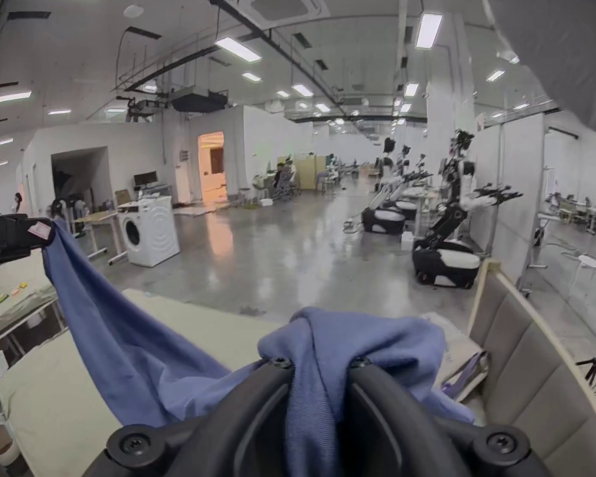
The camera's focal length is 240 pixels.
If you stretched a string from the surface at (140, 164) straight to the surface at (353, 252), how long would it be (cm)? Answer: about 701 cm
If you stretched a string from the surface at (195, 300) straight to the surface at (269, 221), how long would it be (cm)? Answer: about 303 cm
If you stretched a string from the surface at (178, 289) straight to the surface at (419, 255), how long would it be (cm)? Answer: about 248 cm
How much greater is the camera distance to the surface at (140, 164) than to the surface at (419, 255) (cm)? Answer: about 420 cm
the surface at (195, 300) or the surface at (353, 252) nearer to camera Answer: the surface at (195, 300)
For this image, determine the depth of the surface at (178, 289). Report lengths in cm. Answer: about 232 cm
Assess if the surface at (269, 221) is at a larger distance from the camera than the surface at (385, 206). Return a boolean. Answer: true
